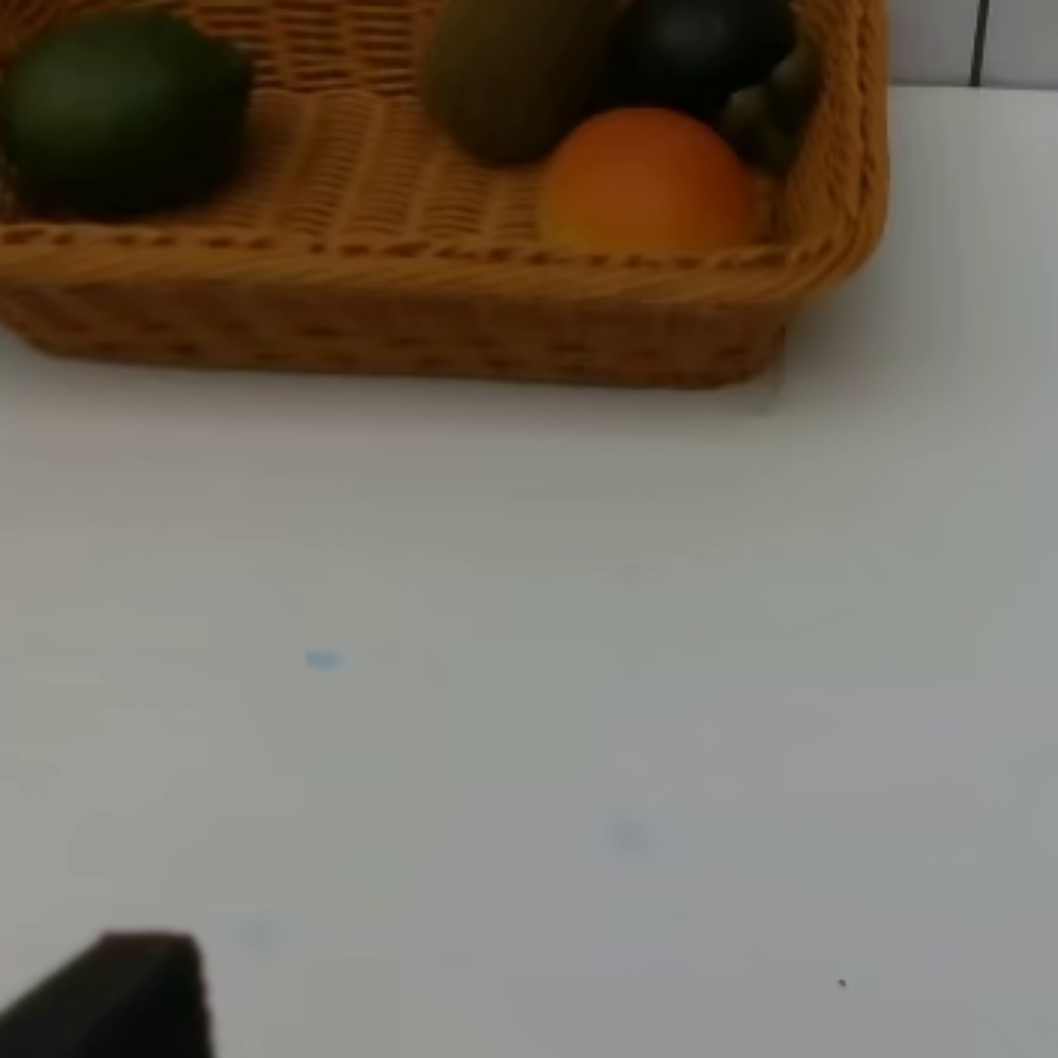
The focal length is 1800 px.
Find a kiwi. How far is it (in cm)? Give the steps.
Location: (517, 58)
Opposite edges: (437, 14), (599, 68)
Apparent size = √((599 - 437)² + (68 - 14)²) = 171 px
Actual size ≈ 6.2 cm
Distance = focal length × actual size / apparent size = 1800 × 6.2 / 171 = 65.3 cm
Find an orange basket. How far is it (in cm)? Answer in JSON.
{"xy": [361, 253], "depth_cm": 55.1}
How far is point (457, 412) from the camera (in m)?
0.60
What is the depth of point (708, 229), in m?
0.62
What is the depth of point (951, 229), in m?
0.67
